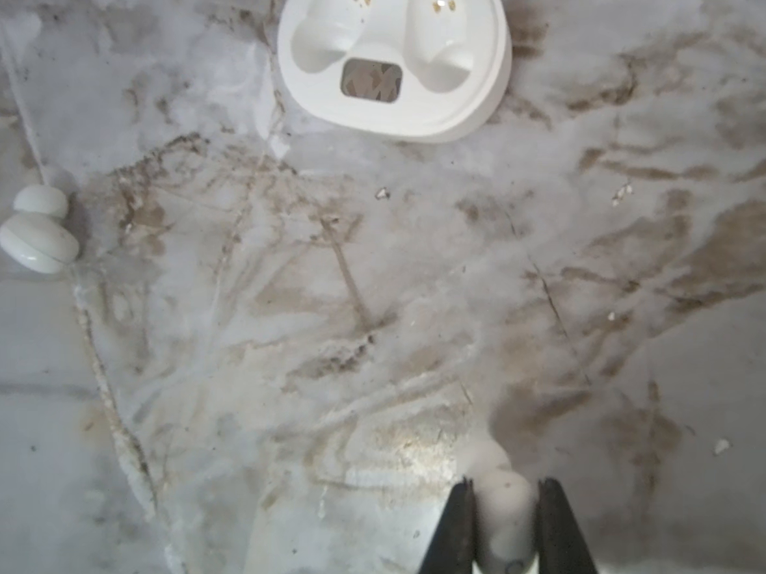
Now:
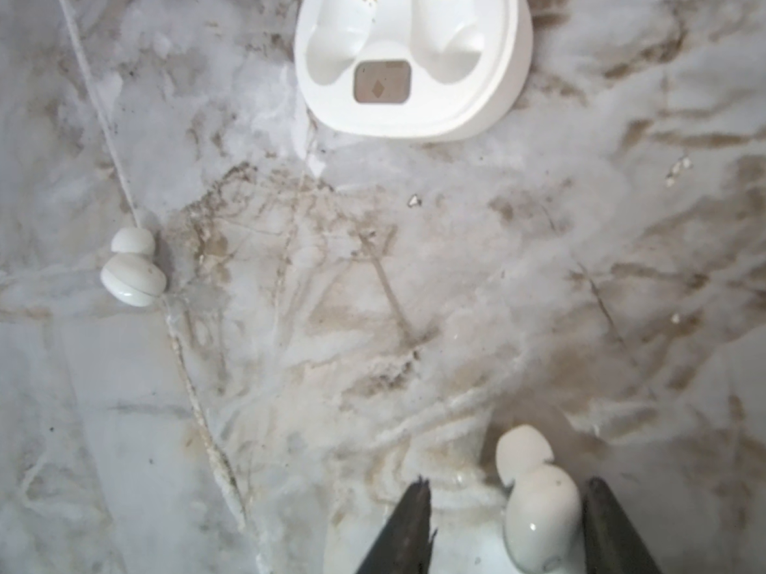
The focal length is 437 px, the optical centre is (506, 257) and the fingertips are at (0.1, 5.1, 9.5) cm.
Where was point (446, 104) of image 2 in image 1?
[433, 111]
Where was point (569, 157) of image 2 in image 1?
[532, 172]
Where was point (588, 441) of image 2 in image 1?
[530, 420]
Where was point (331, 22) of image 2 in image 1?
[321, 14]
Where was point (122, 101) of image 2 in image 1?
[39, 46]
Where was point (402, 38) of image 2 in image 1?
[395, 44]
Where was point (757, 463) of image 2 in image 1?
[667, 437]
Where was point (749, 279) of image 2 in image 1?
[670, 288]
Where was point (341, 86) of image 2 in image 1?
[327, 76]
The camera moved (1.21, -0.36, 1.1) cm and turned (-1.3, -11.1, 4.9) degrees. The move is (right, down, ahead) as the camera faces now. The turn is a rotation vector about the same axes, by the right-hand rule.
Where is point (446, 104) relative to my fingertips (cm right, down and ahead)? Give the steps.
In image 1: (433, 111)
Lens distortion: small
With the camera's turn undone = (433, 111) rotated by (1.3, 11.1, -4.9) degrees = (506, 105)
Parallax in x = 506 - 446 = 60 px
Pixels from centre = 506 - 506 = 0 px
Depth = (focal length * move right - pixels from centre * move ahead) / parallax = (437 * 1.21 - 0 * 1.1) / 60 = (528.77 - 0) / 60 = 528.77 / 60 = 8.8 cm
Right of the camera ~ -1.2 cm
Down from the camera ~ -2.9 cm
Offset = (right, down, depth) - fingertips = (-1.2, -2.9, 8.8) - (0.1, 5.1, 9.5) = (-1.3, -8.0, -0.7) cm
Would the fingertips close on that exact spot? no
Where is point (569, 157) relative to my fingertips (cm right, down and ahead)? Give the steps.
In image 1: (532, 172)
Lens distortion: small
With the camera's turn undone = (532, 172) rotated by (1.3, 11.1, -4.9) degrees = (611, 153)
Parallax in x = 611 - 569 = 42 px
Pixels from centre = 611 - 506 = 105 px
Depth = (focal length * move right - pixels from centre * move ahead) / parallax = (437 * 1.21 - 105 * 1.1) / 42 = (528.77 - 115.5) / 42 = 413.27 / 42 = 9.8 cm
Right of the camera = (x - centre x) * depth / focal length = (569 - 506) * 9.8 / 437 = 1.4 cm
Down from the camera = (y - centre y) * depth / focal length = (157 - 257) * 9.8 / 437 = -2.2 cm
Offset = (right, down, depth) - fingertips = (1.4, -2.2, 9.8) - (0.1, 5.1, 9.5) = (1.3, -7.3, 0.3) cm
Would the fingertips close on that exact spot? no
